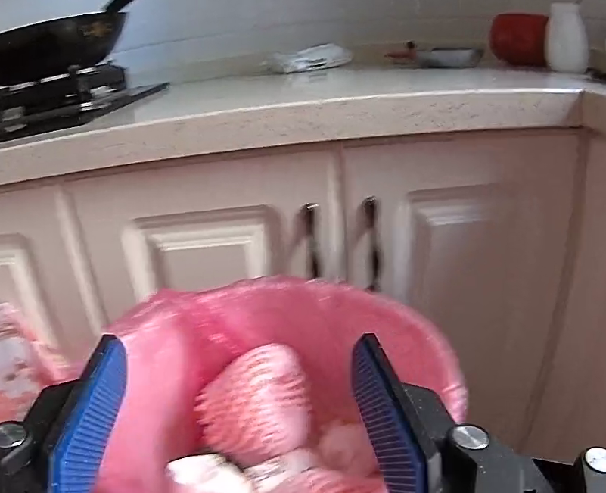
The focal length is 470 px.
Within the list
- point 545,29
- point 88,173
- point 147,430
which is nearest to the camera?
point 147,430

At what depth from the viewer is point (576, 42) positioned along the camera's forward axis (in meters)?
0.584

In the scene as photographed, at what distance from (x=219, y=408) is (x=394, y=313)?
0.487 ft

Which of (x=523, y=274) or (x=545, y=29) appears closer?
(x=523, y=274)

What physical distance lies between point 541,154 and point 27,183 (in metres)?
0.577

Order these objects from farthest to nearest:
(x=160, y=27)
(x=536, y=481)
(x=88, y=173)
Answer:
1. (x=160, y=27)
2. (x=88, y=173)
3. (x=536, y=481)

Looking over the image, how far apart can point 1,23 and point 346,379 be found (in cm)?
109.6

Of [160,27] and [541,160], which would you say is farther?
[160,27]

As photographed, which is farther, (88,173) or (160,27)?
(160,27)

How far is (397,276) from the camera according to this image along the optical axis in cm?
53.1

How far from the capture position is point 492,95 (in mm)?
420

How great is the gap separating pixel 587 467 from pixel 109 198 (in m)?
0.491

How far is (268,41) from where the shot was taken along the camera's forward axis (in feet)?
3.070

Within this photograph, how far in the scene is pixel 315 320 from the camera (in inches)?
14.79

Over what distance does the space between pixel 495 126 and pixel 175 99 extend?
0.413 meters

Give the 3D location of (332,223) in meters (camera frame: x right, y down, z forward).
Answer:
(0.032, -0.024, 0.500)

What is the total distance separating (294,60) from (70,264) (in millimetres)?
534

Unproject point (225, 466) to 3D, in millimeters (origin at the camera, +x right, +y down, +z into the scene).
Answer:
(-49, 149, 287)

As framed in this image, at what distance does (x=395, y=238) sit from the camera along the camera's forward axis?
51.1 cm

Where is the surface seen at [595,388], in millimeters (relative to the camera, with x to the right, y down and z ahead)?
(374, 177, 486)

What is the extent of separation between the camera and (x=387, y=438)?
0.298ft

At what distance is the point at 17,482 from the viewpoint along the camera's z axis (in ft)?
0.200

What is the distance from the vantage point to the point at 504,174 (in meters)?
0.481
